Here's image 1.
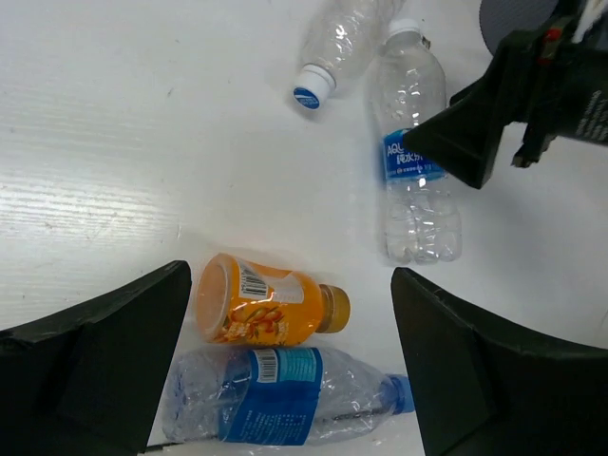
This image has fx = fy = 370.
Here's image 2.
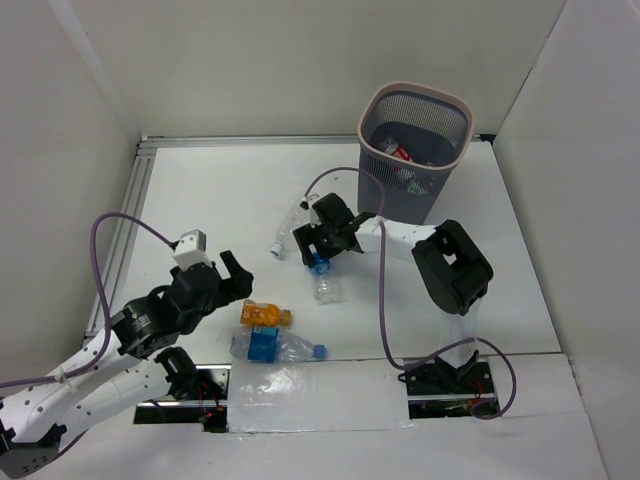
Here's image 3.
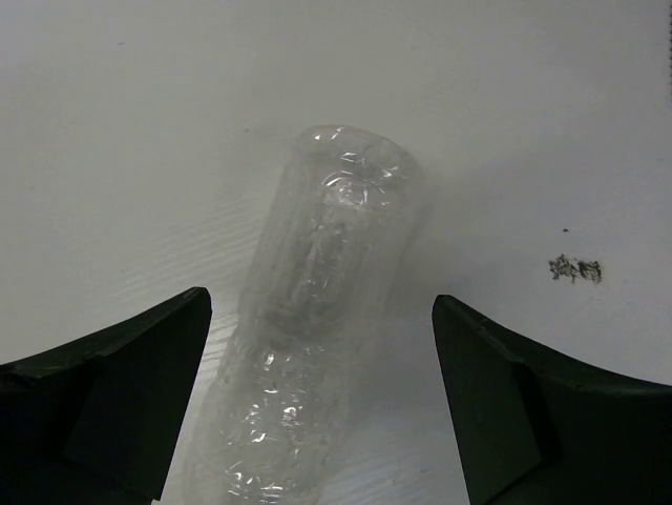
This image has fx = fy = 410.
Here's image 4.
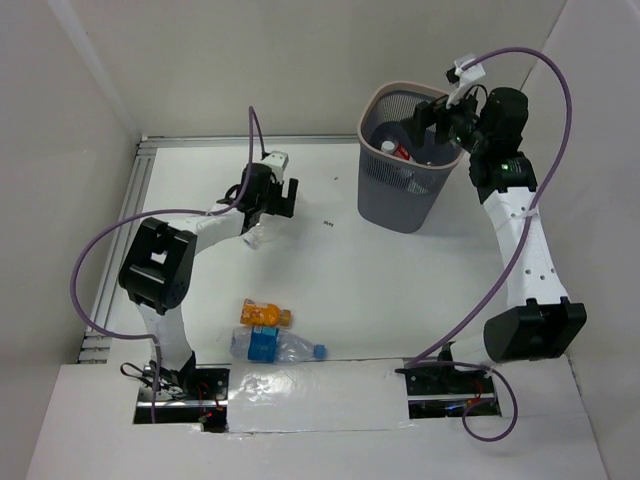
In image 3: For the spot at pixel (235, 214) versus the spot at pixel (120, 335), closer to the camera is the spot at pixel (120, 335).
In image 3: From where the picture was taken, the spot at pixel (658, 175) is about 23.1 centimetres away.
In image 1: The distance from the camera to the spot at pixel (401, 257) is 36.8 centimetres.
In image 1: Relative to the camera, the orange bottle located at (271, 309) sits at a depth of 24.9 centimetres.
